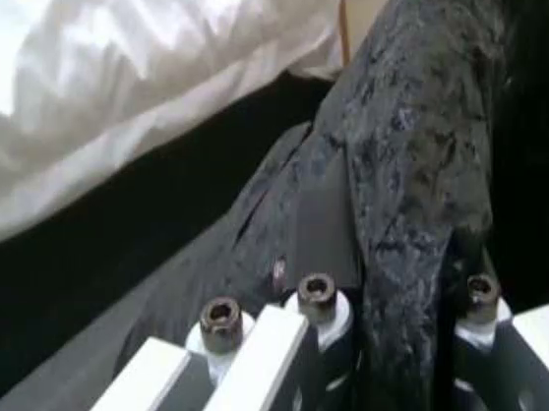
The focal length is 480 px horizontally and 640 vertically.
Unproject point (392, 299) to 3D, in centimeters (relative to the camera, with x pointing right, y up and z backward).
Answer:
(2.3, -1.4, -9.1)

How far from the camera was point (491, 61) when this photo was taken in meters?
0.123

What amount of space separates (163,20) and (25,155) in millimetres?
178

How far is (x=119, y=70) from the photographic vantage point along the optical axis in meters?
0.455

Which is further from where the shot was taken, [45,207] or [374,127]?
[45,207]

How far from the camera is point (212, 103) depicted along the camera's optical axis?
581 millimetres

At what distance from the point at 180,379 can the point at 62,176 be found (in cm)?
38.1

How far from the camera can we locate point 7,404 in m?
0.440

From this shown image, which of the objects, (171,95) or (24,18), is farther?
(171,95)

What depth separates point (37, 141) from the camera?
395 millimetres

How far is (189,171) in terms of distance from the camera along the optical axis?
621 mm

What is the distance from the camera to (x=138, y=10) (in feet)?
1.561

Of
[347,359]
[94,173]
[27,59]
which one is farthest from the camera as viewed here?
[94,173]

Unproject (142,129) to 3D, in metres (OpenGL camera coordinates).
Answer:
(-0.130, 0.057, -0.495)

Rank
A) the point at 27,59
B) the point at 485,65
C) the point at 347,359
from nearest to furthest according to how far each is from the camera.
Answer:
the point at 347,359 → the point at 485,65 → the point at 27,59

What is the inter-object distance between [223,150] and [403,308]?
1.984 feet

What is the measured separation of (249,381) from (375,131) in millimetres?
53

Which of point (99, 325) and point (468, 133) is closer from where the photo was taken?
point (468, 133)

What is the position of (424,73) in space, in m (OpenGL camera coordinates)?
(0.035, 0.023, -0.109)

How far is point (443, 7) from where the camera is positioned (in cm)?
12.0

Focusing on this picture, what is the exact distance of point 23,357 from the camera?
45.4cm

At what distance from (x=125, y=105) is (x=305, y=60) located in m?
0.400

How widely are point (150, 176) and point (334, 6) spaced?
0.375 metres
